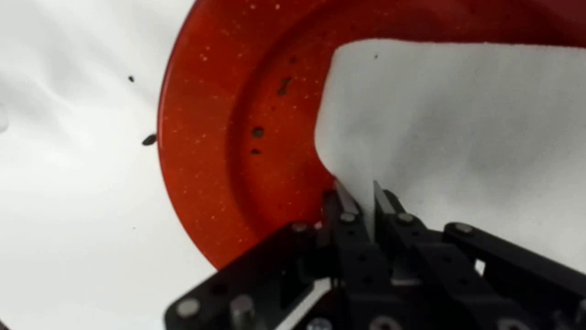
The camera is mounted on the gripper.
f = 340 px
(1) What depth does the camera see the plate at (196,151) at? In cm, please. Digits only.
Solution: 15.5
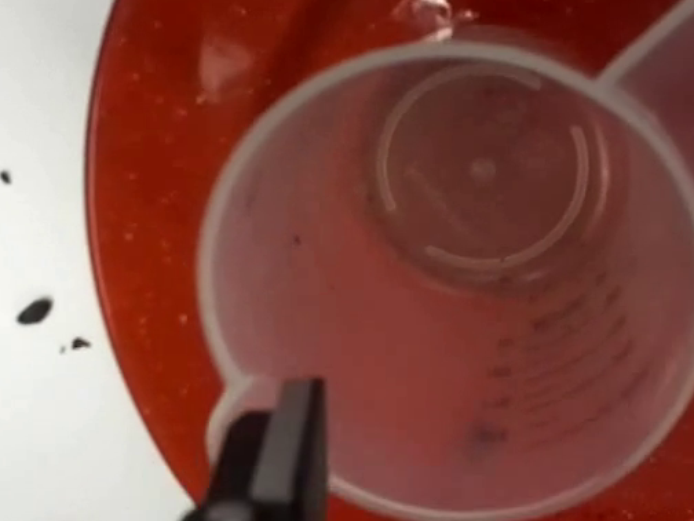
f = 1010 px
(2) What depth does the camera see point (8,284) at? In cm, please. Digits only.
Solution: 28.4
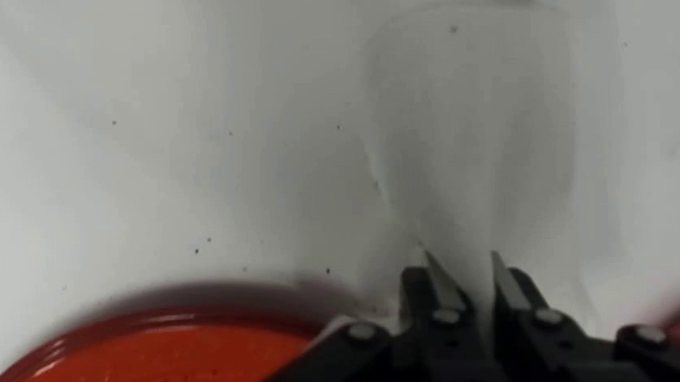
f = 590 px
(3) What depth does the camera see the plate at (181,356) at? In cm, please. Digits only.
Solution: 28.8
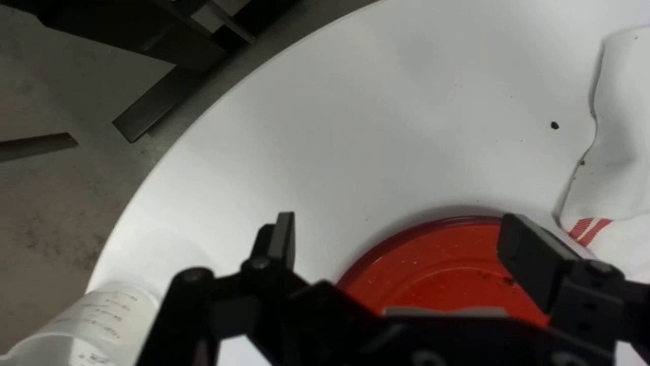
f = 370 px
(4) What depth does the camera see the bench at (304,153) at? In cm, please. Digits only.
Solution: 30.6
